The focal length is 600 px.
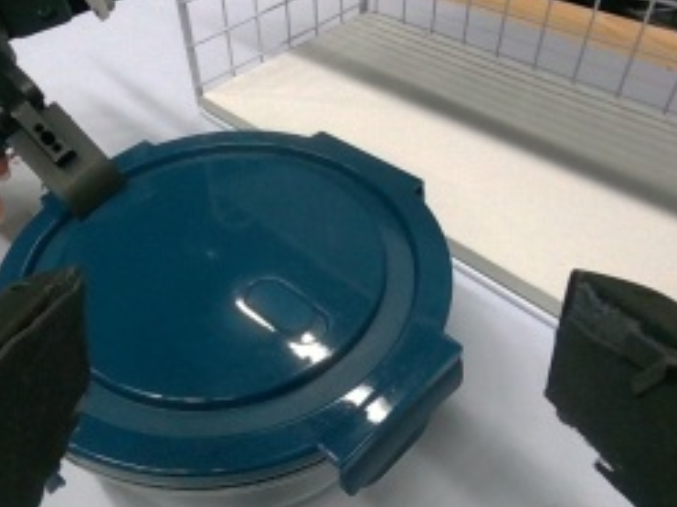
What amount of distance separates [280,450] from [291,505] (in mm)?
62

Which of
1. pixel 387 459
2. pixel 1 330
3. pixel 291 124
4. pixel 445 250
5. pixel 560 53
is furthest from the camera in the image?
pixel 560 53

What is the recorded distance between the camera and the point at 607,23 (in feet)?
1.446

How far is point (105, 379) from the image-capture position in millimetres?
157

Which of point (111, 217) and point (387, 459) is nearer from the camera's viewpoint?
point (387, 459)

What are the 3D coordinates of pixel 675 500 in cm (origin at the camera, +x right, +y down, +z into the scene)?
(4.0, 2.9, 7.6)

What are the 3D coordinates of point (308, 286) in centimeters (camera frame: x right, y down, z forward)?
(-1.0, 1.0, 18.1)

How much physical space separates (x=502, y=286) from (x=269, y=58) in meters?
0.227

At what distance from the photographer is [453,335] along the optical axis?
25.4 cm

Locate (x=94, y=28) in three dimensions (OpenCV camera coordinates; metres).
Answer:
(-0.199, -0.184, 0.470)

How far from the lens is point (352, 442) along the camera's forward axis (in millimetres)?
147

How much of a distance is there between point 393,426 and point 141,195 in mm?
123

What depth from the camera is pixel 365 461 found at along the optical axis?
15.0 cm

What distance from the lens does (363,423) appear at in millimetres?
151

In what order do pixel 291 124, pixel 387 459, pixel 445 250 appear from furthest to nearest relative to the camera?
pixel 291 124 > pixel 445 250 > pixel 387 459

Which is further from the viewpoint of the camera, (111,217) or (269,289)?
(111,217)

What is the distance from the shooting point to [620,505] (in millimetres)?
205

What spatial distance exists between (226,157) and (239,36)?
25.6 cm

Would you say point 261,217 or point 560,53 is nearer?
point 261,217

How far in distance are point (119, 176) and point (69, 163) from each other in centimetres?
1.8

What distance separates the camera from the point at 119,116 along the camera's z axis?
0.377 metres

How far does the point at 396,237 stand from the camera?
20.0cm

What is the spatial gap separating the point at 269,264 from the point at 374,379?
0.168 feet
